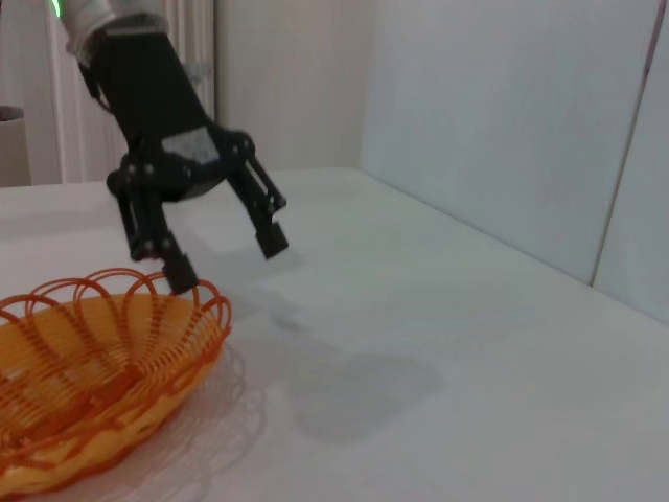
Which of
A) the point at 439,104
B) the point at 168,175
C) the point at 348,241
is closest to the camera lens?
the point at 168,175

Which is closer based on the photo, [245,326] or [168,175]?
[168,175]

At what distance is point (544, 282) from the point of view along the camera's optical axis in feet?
1.731

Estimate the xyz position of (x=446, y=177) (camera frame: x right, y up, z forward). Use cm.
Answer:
(11.4, 8.1, 68.1)

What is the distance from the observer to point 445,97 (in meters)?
0.669

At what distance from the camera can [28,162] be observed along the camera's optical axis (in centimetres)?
189.1

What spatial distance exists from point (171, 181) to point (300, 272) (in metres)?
0.229

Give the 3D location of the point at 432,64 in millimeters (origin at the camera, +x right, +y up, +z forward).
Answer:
(98, 202, 684)

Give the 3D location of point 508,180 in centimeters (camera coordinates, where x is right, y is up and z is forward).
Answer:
(15.8, 6.8, 59.9)

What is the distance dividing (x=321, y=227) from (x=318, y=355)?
240mm

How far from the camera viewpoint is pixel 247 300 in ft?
1.505

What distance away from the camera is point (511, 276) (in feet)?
1.755

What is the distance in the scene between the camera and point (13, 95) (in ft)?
6.020

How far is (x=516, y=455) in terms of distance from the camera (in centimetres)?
31.9

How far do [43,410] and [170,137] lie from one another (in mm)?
153

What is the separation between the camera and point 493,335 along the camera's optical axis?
437 mm

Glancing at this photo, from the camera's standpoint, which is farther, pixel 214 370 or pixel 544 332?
pixel 544 332

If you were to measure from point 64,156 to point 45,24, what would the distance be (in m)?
0.341

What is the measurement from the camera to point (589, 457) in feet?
1.057

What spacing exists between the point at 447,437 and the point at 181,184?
18.5 cm

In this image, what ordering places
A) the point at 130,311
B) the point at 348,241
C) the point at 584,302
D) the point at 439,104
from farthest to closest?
the point at 439,104 → the point at 348,241 → the point at 584,302 → the point at 130,311

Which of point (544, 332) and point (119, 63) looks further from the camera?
point (544, 332)

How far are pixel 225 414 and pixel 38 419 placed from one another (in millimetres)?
91
